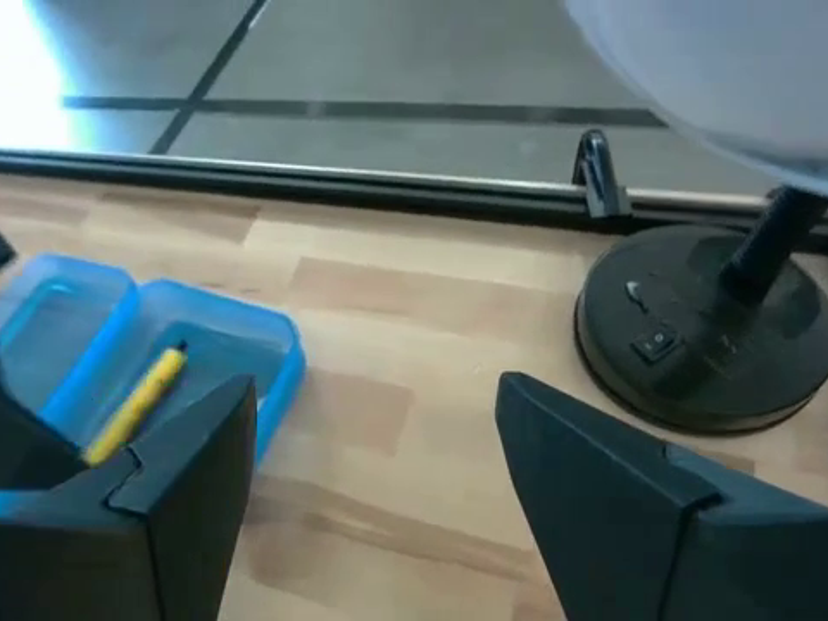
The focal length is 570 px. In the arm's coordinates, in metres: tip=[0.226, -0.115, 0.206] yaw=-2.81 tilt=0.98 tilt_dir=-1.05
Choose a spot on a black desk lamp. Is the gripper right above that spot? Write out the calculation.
Black desk lamp: at (713, 319)
Going straight down, the gripper lands at: (477, 580)
Offset right in the image ≈ 0.143 m
Offset up in the image ≈ 0.119 m
Image right, in the arm's axes = (cos(yaw), sin(yaw)) = (cos(-2.81), sin(-2.81)) = (-0.946, -0.326)
Image up, in the arm's axes = (-sin(yaw), cos(yaw)) = (0.326, -0.946)
Move = offset right * image right + offset up * image up = 0.143 * (-0.946, -0.326) + 0.119 * (0.326, -0.946) = (-0.096, -0.159) m
Goal = tip + move = (0.226, -0.115) + (-0.096, -0.159) = (0.130, -0.274) m
Distance to move = sqrt((-0.096)^2 + (-0.159)^2) = 0.186 m
Lined up (within 0.02 m)? 0.186 >= 0.02, so no
